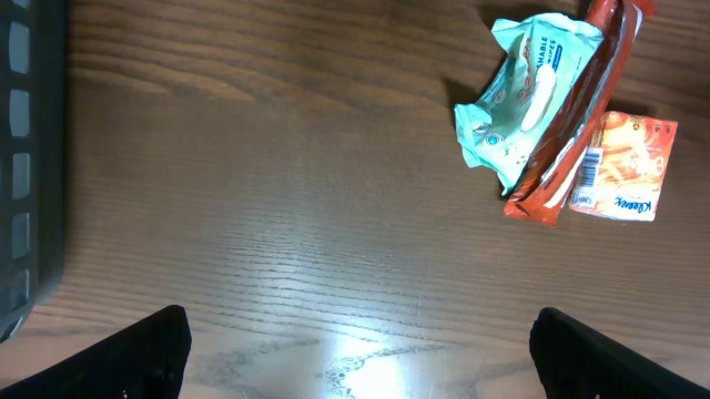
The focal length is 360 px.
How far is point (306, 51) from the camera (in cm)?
26.2
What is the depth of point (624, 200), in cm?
25.4
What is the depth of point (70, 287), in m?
0.277
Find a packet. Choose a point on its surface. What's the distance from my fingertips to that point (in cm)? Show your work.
Where the fingertips would meet: pixel (354, 327), depth ≈ 9.5 cm
Packet: pixel (625, 162), depth ≈ 25.0 cm
Forward = object depth − fingertip depth = 25.0 − 9.5 = 15.5 cm
Right of the fingertips ≈ 18.8 cm
Down from the fingertips ≈ -6.0 cm
Straight-line distance = √(forward² + right² + down²) = √(15.5² + 18.8² + (-6.0)²) = 25.1 cm
